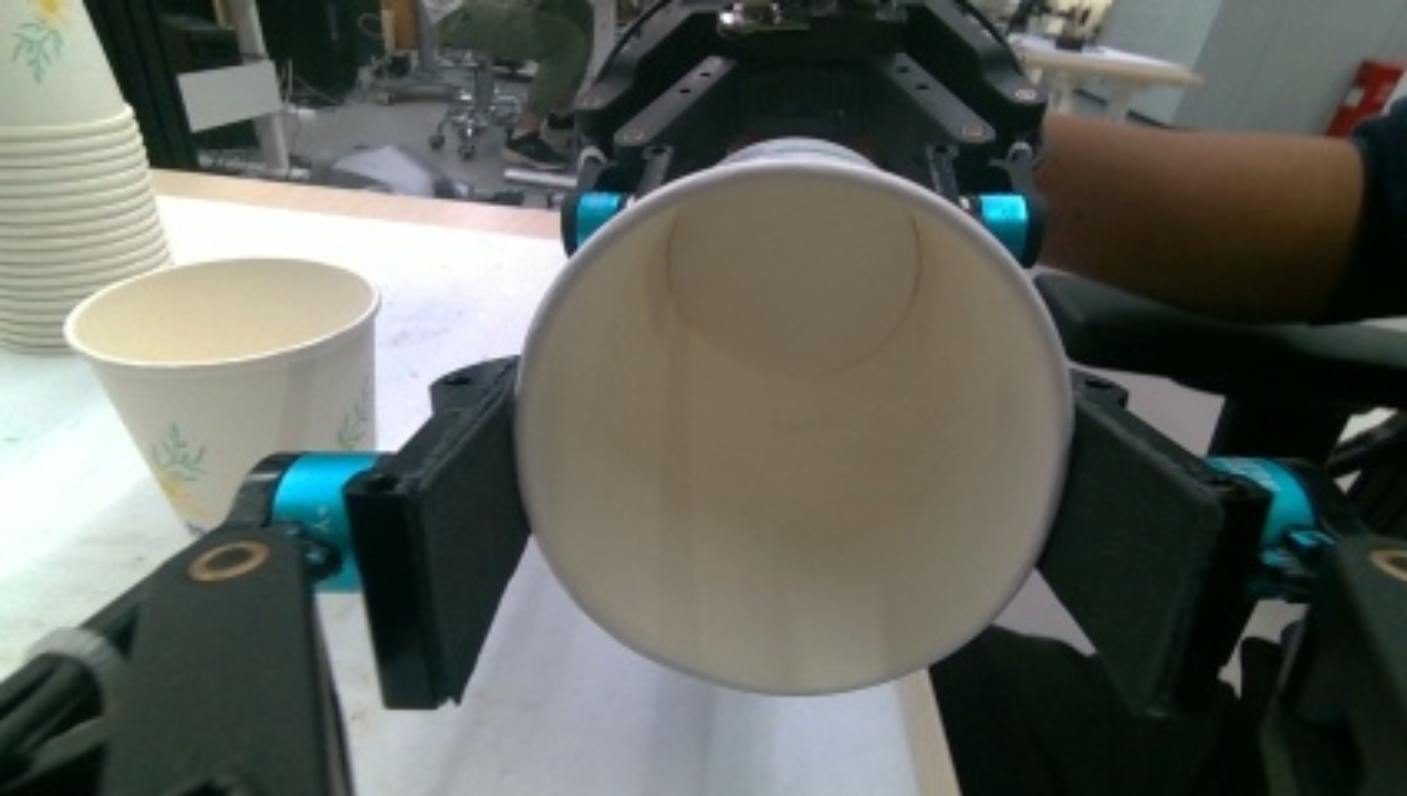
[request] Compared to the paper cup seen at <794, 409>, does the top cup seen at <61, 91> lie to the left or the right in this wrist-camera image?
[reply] left
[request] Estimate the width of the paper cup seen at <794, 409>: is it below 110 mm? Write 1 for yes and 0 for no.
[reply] 1
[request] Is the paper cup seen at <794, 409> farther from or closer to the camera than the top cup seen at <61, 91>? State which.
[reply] closer
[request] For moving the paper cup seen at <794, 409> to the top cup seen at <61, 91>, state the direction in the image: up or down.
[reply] up
